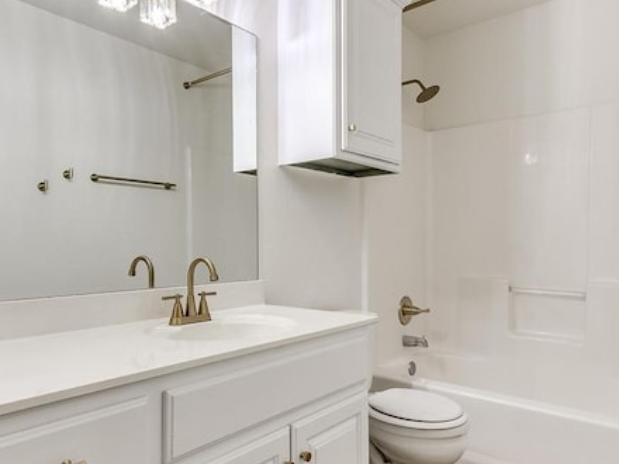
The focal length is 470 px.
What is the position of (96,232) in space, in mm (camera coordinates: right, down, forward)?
(-644, 0, 1428)

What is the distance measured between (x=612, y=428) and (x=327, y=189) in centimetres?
152

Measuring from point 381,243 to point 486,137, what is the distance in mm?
980

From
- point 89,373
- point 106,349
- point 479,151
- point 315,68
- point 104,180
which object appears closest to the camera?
point 89,373

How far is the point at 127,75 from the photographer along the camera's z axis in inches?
59.5

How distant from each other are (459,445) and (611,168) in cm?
170

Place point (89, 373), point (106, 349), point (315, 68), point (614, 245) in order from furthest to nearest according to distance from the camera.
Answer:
point (614, 245)
point (315, 68)
point (106, 349)
point (89, 373)

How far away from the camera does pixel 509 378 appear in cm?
283

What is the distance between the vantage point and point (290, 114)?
1.94m

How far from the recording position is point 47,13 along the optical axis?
1.31 metres

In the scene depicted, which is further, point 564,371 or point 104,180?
point 564,371

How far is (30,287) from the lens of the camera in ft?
4.15

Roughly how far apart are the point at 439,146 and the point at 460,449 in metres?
1.93

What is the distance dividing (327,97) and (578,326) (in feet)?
6.33

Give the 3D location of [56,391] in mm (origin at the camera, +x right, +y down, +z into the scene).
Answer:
(-429, 270, 817)

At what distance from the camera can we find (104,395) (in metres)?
0.90

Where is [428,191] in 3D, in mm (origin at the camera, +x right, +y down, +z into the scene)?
(804, -276, 3212)

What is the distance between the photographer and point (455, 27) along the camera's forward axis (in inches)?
120

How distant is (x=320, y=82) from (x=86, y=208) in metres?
0.97

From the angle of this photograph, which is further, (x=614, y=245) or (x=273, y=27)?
(x=614, y=245)

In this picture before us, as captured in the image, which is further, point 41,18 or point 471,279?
point 471,279

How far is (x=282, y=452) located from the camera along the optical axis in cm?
131

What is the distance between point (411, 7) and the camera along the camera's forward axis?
251cm
